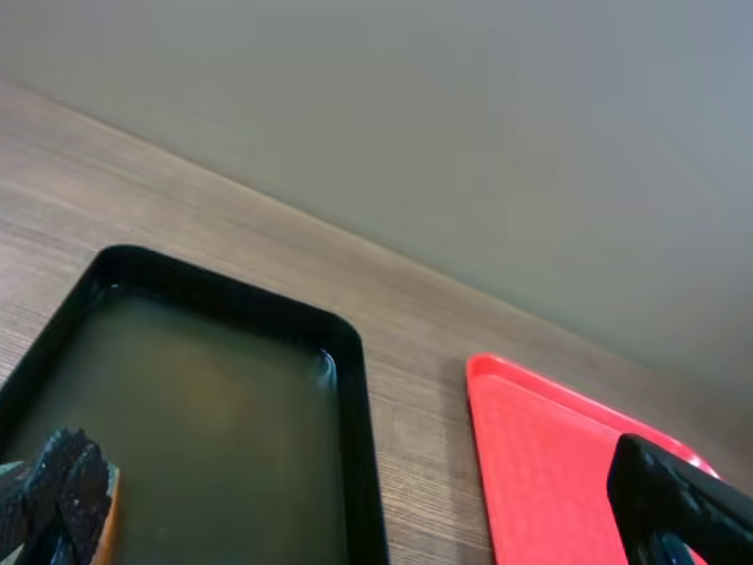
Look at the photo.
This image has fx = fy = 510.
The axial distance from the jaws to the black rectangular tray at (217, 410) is 17.2 cm.
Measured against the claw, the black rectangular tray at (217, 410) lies left.
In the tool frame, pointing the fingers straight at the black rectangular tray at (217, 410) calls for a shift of 8.4 cm to the left and 13.2 cm down.
